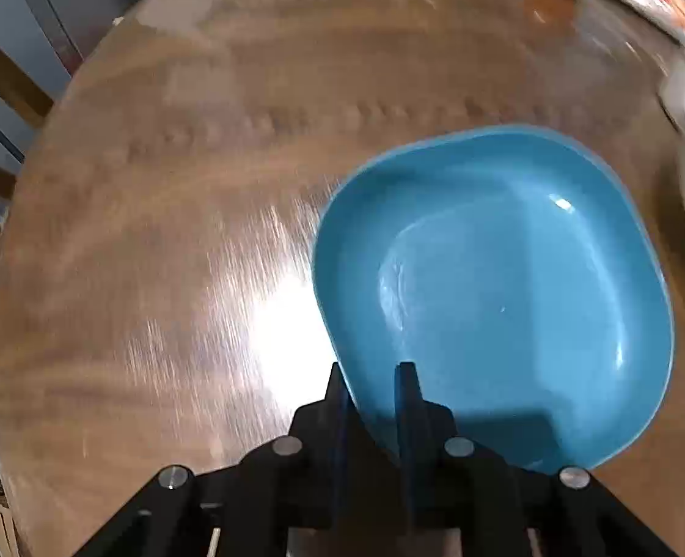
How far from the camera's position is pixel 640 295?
11.5cm

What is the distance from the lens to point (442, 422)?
8.7 cm

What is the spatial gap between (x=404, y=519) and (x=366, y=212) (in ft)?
0.370

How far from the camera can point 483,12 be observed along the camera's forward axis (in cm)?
21.4

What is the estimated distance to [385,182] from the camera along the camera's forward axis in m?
0.135

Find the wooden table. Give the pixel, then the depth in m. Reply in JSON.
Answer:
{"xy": [192, 156], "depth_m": 0.172}

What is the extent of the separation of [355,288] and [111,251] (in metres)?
0.121

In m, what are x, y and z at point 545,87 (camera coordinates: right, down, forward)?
(0.121, -0.118, 0.182)

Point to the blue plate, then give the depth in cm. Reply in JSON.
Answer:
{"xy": [498, 284], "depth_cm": 13.4}

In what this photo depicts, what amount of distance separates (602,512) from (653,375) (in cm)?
9.0

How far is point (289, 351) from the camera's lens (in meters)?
0.135

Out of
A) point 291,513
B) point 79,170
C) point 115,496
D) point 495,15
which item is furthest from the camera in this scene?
point 495,15

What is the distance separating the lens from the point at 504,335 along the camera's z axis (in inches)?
5.07

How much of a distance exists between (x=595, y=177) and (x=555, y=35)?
0.579 ft

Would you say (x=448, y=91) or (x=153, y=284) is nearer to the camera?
(x=153, y=284)

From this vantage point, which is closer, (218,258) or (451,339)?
(451,339)

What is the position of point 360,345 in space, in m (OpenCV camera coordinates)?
(0.006, 0.022, 0.124)

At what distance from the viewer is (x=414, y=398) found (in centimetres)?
9.6

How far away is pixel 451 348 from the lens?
129 mm
